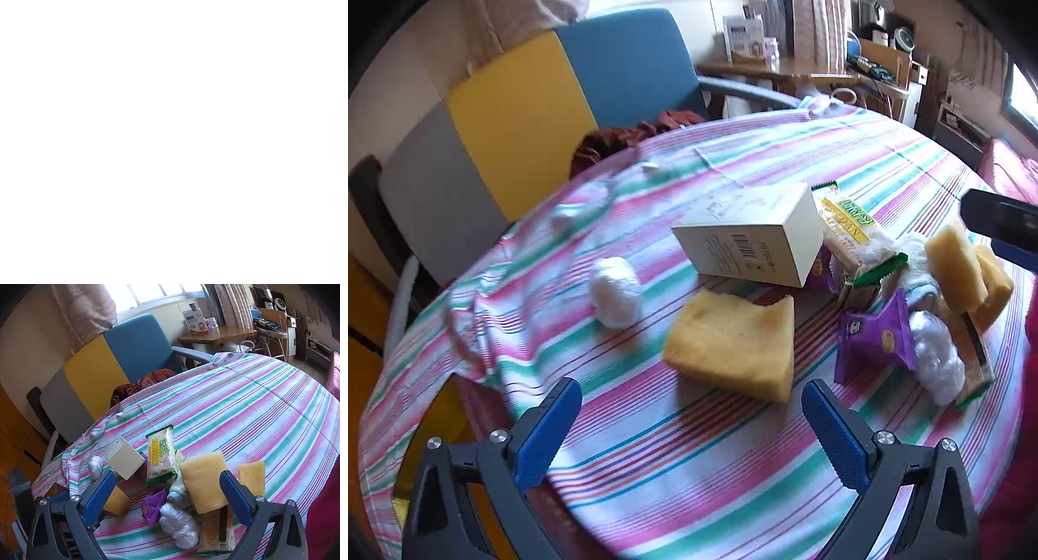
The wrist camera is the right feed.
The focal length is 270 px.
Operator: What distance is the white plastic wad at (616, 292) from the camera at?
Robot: 18.9cm
